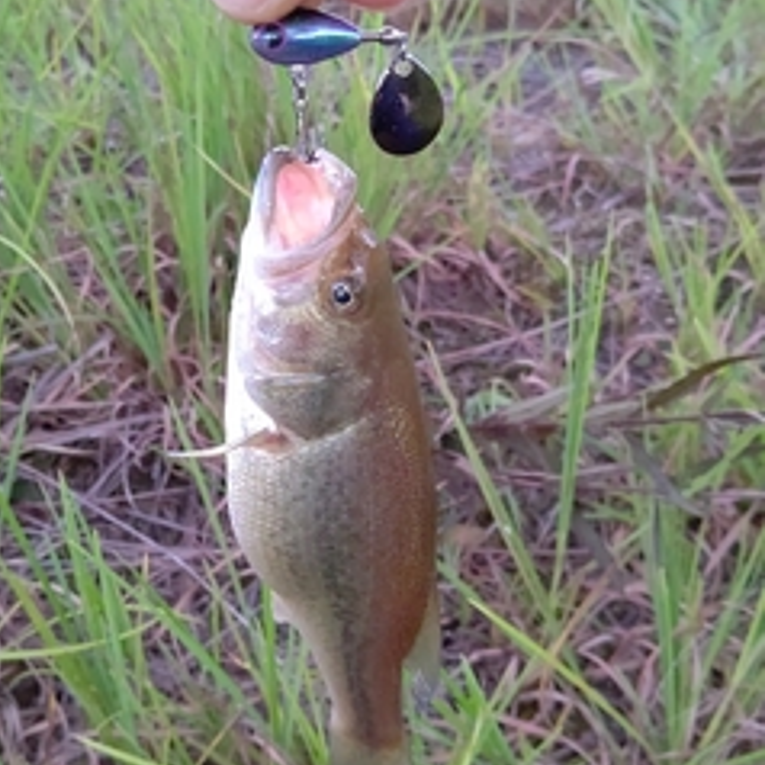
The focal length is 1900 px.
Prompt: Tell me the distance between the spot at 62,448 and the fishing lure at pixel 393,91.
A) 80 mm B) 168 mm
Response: B) 168 mm

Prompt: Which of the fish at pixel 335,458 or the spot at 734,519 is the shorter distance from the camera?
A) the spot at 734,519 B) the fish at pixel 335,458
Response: B) the fish at pixel 335,458

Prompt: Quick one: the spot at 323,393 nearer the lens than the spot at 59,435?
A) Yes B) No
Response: A) Yes

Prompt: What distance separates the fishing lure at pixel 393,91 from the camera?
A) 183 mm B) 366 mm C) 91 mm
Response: B) 366 mm

